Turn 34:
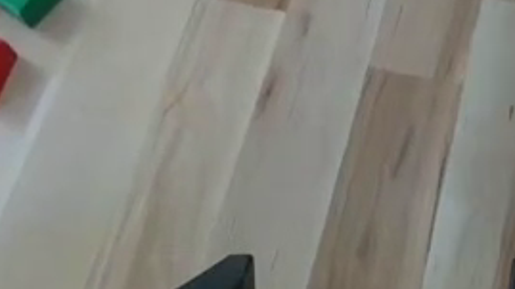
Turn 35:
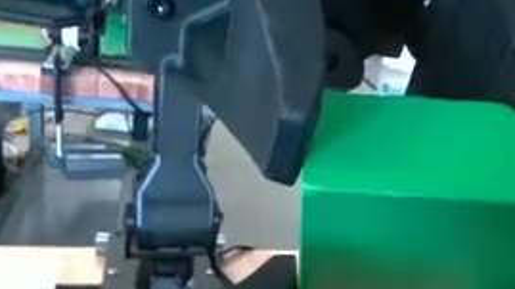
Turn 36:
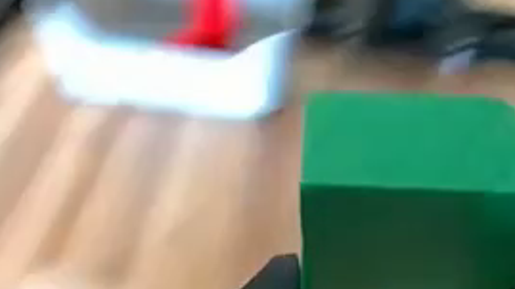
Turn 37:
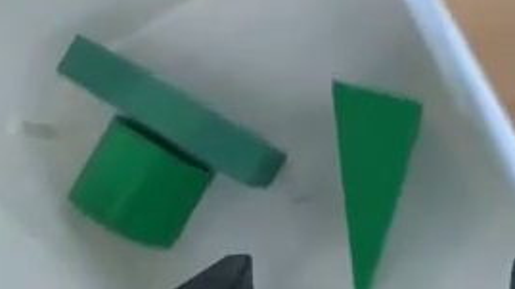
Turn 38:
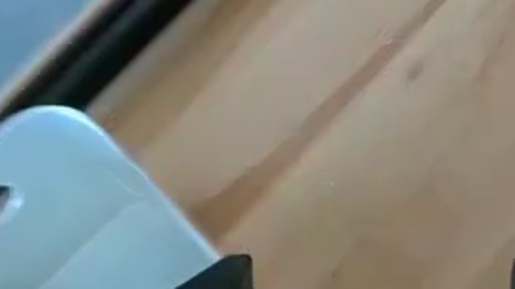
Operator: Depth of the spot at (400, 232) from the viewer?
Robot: 0.245 meters.
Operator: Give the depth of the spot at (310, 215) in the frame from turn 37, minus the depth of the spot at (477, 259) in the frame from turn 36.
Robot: 0.125 meters.
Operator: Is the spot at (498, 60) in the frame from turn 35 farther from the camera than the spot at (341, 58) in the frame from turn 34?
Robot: No.
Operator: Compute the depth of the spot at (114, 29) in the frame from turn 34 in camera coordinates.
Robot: 0.308 meters.
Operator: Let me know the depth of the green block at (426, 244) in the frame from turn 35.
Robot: 0.075 meters.
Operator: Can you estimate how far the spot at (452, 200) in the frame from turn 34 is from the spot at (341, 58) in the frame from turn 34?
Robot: 0.083 meters.
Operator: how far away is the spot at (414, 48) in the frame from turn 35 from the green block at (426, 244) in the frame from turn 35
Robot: 0.093 meters.
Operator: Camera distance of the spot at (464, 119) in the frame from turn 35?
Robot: 0.079 meters.
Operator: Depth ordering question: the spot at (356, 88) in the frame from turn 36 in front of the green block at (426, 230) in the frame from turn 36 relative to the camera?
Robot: No.
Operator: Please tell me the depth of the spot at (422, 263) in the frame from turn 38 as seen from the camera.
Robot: 0.238 meters.
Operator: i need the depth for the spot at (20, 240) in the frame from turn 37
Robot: 0.190 meters.
